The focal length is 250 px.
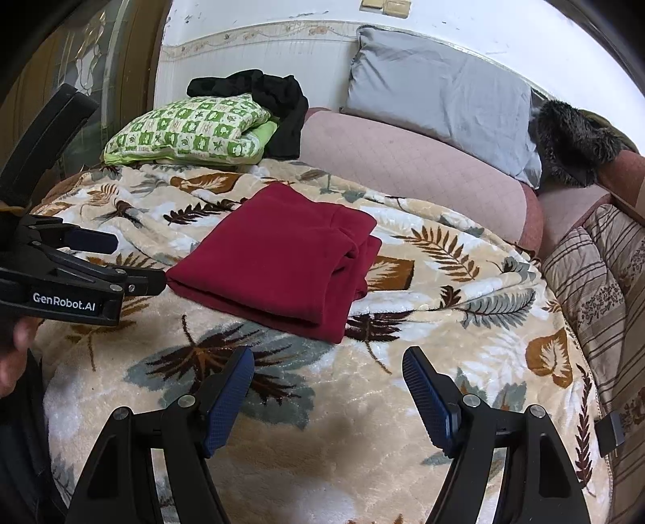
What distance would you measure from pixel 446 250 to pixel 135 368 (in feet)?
1.664

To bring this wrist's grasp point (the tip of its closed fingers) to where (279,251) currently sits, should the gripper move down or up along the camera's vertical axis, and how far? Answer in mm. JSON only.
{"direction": "up", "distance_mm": 70}

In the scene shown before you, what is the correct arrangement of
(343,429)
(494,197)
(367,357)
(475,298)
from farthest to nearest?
(494,197) → (475,298) → (367,357) → (343,429)

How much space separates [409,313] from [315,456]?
0.190m

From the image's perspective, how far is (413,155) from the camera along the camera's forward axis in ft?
1.706

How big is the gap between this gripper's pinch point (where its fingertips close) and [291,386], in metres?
0.085

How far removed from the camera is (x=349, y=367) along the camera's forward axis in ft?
0.717

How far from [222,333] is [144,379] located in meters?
0.089

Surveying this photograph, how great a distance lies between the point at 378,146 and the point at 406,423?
578mm

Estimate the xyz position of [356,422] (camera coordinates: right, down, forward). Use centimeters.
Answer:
(2.6, 11.0, 17.7)

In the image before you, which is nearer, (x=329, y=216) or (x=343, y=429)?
(x=343, y=429)

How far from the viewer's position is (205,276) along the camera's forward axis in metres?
0.213

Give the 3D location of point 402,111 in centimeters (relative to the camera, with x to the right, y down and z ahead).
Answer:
(21.9, -48.1, 54.5)

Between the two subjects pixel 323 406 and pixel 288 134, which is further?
pixel 288 134

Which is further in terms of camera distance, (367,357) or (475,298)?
(475,298)

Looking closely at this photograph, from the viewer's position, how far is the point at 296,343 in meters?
0.229

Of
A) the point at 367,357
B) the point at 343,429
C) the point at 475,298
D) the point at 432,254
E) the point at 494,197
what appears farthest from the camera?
the point at 494,197

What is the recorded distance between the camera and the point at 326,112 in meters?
0.593

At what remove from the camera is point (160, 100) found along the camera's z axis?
2.553 feet

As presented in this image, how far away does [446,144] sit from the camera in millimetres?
541

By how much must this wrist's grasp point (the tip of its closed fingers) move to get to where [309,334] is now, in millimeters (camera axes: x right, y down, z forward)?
(-14, 9, 96)

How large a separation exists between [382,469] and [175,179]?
602 mm

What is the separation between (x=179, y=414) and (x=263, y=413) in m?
0.120

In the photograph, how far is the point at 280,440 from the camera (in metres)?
0.155

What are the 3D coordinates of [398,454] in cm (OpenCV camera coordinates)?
(5.8, 13.2, 15.6)

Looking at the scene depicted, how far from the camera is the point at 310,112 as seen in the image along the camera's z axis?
58.6 centimetres

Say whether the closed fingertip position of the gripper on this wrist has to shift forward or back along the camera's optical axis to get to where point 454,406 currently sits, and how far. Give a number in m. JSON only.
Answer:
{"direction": "back", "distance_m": 0.064}
